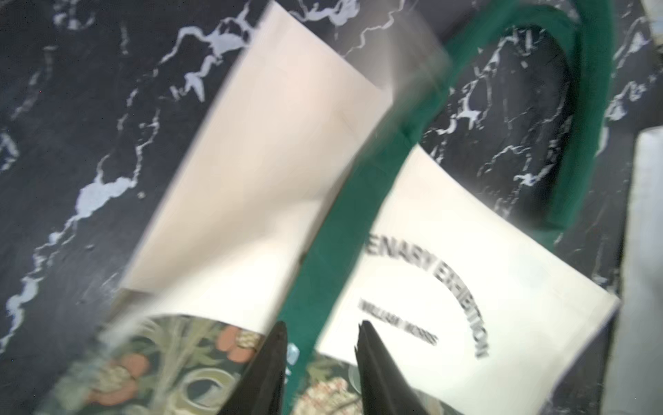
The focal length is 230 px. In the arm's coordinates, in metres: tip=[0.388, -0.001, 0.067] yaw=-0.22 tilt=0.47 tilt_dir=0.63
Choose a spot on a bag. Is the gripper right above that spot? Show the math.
Bag: pixel (467, 268)
Where the gripper would land: (298, 279)
Error right in the image ~ 0.133 m
Error up in the image ~ -0.010 m (measured in the arm's xy plane; from this camera angle, the point appears above the landing spot)
Image right, in the arm's axes = (cos(yaw), sin(yaw)) = (cos(-0.22), sin(-0.22)) = (0.976, -0.218)
Image up, in the arm's axes = (-sin(yaw), cos(yaw)) = (0.218, 0.976)
Move = error right * image right + error up * image up = 0.133 * (0.976, -0.218) + (-0.010) * (0.218, 0.976) = (0.128, -0.039) m
New position = tip + move = (0.388, -0.001) + (0.128, -0.039) = (0.516, -0.040) m
Distance to move = sqrt(0.128**2 + (-0.039)**2) = 0.134 m
Lined up (within 0.02 m)? 0.134 >= 0.02, so no
